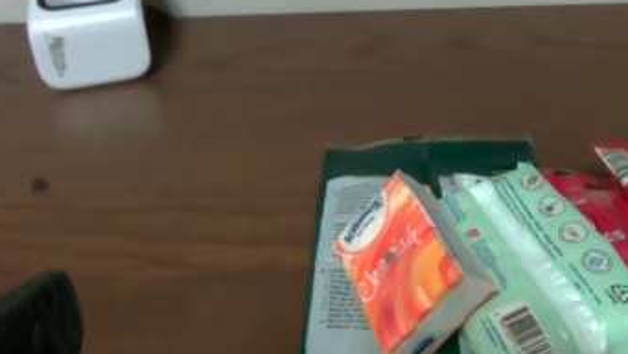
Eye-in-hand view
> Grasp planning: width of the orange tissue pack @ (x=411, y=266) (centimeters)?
5.3 centimeters
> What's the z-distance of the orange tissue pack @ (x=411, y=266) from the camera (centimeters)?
25.3 centimeters
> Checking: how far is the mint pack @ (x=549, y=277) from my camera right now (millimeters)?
260 millimeters
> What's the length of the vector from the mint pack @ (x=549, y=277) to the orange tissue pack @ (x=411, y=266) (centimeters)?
6.2 centimeters
